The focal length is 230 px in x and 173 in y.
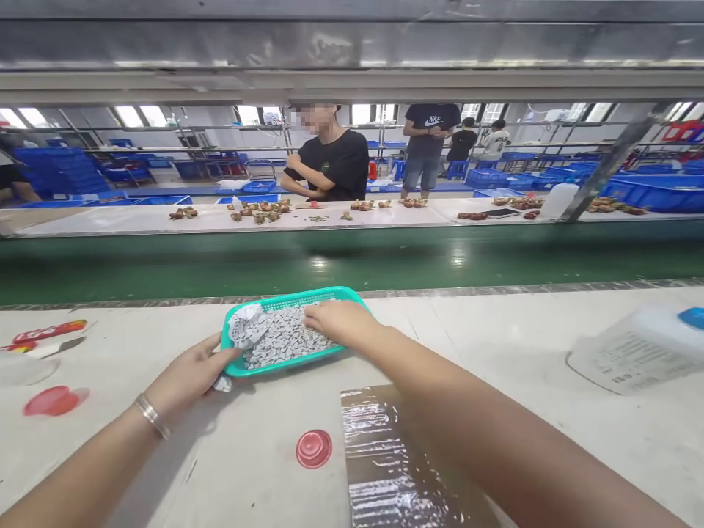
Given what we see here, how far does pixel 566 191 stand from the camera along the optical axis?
0.842 metres

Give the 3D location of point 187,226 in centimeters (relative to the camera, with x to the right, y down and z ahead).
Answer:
(-61.9, -18.9, 85.3)

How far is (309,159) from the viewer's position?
3.853ft

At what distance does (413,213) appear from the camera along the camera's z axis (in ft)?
3.172

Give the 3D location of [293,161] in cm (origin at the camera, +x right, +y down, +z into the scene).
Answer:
(-30.8, -72.3, 118.7)

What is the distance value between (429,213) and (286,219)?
1.939ft

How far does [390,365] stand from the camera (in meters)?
0.241

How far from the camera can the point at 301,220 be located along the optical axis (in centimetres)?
90.8

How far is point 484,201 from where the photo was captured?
3.725 ft

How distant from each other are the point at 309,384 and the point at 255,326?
13.9cm

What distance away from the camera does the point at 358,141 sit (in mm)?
1096

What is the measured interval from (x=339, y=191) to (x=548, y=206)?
0.904 metres

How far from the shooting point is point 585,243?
101.8 cm

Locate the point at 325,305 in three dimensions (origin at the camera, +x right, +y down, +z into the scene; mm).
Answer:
(-36, 75, 319)

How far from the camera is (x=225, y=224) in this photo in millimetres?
887
